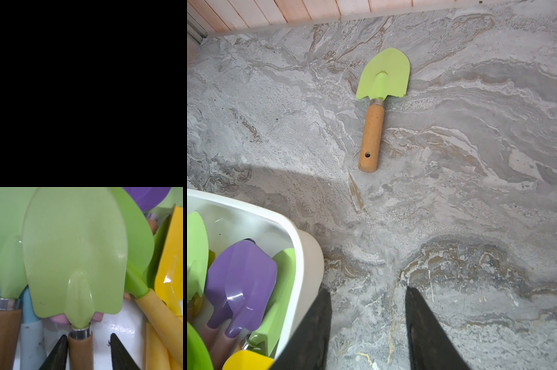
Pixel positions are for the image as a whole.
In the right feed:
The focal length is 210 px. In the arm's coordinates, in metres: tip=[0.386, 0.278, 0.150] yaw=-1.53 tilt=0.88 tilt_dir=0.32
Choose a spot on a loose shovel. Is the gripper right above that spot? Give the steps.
Loose shovel: pixel (376, 105)
Going straight down, the gripper lands at: (411, 283)
Offset right in the image ≈ -0.027 m
Offset up in the image ≈ 0.190 m
Image right, in the arm's axes = (cos(yaw), sin(yaw)) = (cos(-1.53), sin(-1.53)) = (0.041, -0.999)
Image up, in the arm's axes = (-sin(yaw), cos(yaw)) = (0.999, 0.041)
Move = offset right * image right + offset up * image up = -0.027 * (0.041, -0.999) + 0.190 * (0.999, 0.041) = (0.189, 0.035) m
Goal = tip + move = (0.386, 0.278) + (0.189, 0.035) = (0.575, 0.313) m
Distance to move = sqrt(0.189^2 + 0.035^2) = 0.192 m
Lined up (within 0.02 m)? 0.192 >= 0.02, so no
